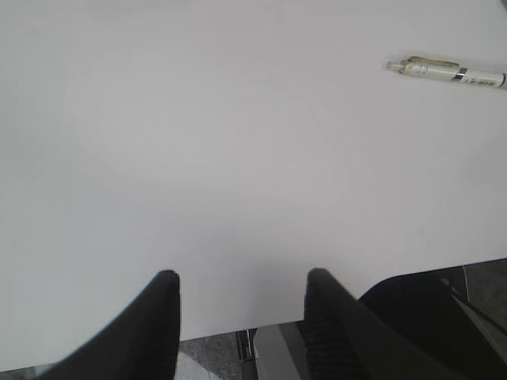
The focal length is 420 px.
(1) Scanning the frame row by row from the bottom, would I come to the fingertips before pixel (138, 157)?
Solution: Yes.
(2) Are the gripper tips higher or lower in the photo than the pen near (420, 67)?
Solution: In the photo, the gripper tips appear lower than the pen near (420, 67).
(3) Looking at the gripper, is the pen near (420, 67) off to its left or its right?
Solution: Right, judging by the image.
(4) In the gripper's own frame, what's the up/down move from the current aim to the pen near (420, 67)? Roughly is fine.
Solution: Estimate: 4 centimetres up.
